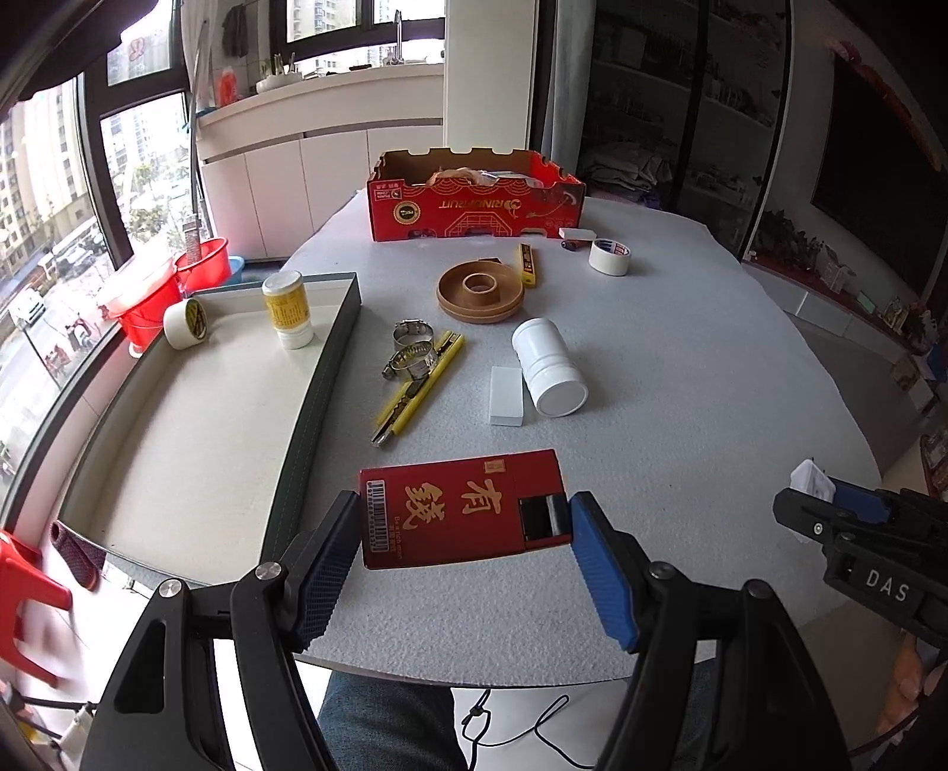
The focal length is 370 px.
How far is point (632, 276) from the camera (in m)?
0.41
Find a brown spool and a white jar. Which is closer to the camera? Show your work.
Brown spool: at (481, 290), depth ~ 34.8 cm
White jar: at (557, 389), depth ~ 23.4 cm
Compare the depths: 23.4 < 34.8
Closer: white jar
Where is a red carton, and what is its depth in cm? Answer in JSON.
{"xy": [406, 207], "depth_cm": 41.7}
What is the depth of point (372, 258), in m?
0.41
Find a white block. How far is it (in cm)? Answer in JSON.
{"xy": [505, 378], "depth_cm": 26.8}
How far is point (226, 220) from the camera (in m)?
1.28
